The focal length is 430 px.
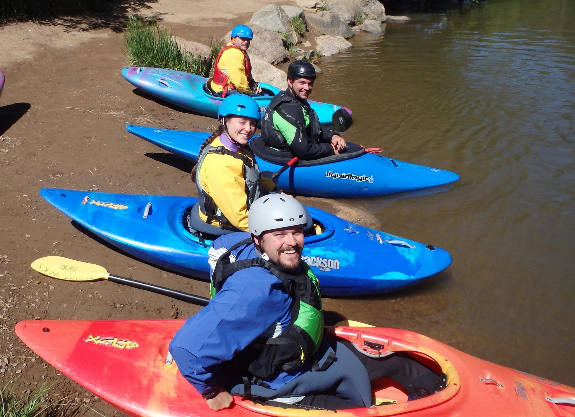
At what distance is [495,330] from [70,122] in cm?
570

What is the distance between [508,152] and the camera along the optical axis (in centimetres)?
635

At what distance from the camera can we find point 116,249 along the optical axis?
3920 millimetres

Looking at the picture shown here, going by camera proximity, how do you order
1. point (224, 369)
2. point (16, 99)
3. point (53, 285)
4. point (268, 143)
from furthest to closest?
1. point (16, 99)
2. point (268, 143)
3. point (53, 285)
4. point (224, 369)

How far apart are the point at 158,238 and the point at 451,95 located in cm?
692

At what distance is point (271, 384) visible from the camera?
2.10 m

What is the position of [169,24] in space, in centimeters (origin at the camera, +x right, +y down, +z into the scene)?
(-286, -444, 1043)

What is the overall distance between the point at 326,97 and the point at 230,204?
6.22 meters

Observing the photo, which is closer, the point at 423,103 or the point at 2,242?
the point at 2,242

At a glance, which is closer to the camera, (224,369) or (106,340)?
(224,369)

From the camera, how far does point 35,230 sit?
393 cm

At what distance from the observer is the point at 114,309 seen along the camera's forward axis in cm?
332

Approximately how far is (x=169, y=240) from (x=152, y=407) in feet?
5.21

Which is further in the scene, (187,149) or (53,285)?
(187,149)

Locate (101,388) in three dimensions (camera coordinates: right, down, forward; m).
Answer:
(-0.99, 0.96, 2.31)

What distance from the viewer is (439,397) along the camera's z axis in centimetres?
224

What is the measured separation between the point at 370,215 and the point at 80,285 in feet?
10.4

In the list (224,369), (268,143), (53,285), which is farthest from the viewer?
(268,143)

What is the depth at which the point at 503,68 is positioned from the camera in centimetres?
973

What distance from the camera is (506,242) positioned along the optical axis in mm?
4570

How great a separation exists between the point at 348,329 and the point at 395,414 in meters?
0.61

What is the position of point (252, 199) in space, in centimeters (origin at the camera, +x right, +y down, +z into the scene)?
(-26, -7, 322)

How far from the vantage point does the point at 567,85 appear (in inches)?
340
